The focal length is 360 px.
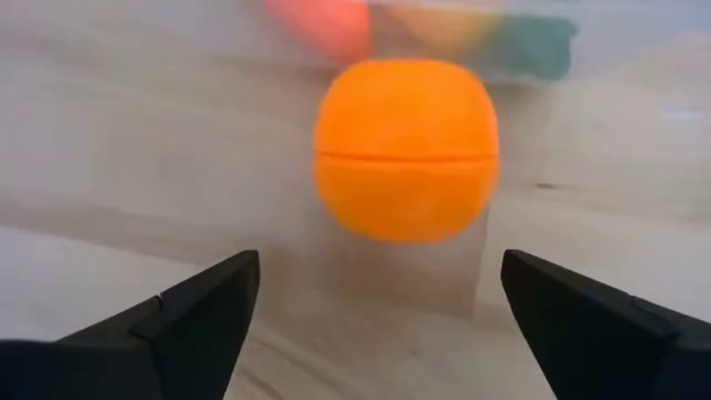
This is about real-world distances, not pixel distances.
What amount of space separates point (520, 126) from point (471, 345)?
82 millimetres

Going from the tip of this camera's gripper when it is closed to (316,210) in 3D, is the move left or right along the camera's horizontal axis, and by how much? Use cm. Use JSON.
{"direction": "left", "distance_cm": 2.4}

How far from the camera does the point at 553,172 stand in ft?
0.430

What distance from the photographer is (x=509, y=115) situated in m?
0.133

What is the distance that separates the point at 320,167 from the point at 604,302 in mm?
71

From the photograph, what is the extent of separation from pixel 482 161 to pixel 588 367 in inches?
2.01

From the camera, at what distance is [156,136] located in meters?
0.133

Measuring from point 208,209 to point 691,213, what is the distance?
0.177 metres

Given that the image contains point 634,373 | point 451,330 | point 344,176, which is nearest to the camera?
point 634,373

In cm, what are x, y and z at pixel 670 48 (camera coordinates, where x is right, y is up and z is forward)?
(12.0, 5.8, 13.4)

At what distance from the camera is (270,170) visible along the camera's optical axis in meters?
0.132

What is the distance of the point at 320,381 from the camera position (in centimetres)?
12.7

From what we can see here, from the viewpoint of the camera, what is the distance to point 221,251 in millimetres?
130

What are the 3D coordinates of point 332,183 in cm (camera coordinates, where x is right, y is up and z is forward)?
(-0.6, 0.5, 9.5)

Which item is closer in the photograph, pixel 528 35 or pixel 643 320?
pixel 643 320

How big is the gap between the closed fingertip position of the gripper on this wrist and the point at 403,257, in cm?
2.2

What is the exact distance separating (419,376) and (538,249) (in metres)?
0.062

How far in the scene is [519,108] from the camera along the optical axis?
133 millimetres

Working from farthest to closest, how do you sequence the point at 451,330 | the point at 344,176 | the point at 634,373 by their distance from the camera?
the point at 451,330 → the point at 344,176 → the point at 634,373

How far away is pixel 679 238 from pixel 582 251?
36mm

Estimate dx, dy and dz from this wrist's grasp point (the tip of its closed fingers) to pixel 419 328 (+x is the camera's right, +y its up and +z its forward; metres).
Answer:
(0.013, -0.026, 0.018)

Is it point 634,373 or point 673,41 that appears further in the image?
point 673,41

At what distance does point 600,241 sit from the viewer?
129mm

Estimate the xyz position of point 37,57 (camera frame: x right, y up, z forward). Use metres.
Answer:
(-0.121, 0.056, 0.136)

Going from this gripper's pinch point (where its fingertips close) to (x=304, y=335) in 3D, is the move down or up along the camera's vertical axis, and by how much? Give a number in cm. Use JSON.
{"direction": "down", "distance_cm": 2.9}

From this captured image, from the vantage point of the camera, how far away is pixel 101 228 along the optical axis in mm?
131

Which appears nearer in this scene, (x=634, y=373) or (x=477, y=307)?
(x=634, y=373)
